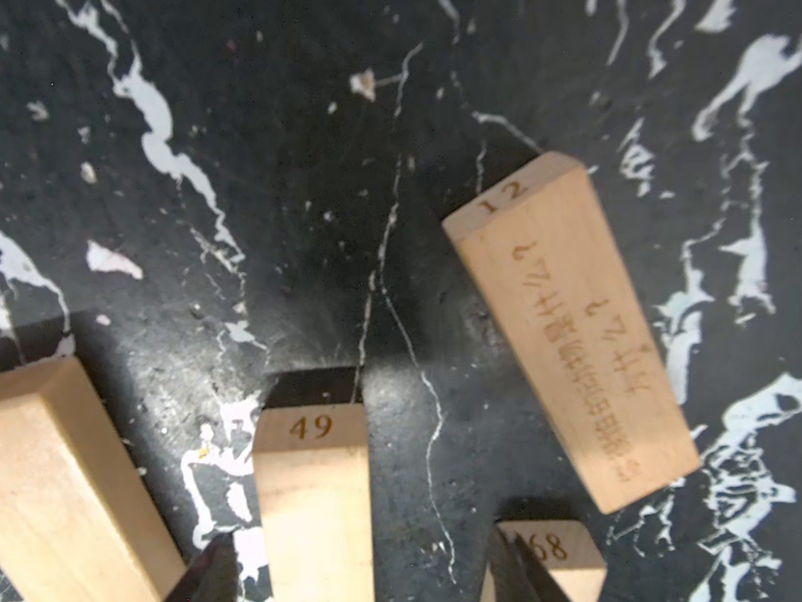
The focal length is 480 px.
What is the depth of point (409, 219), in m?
0.098
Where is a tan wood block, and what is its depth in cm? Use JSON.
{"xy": [529, 236], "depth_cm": 8.5}
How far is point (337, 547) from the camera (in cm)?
11.0
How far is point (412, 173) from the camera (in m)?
0.095
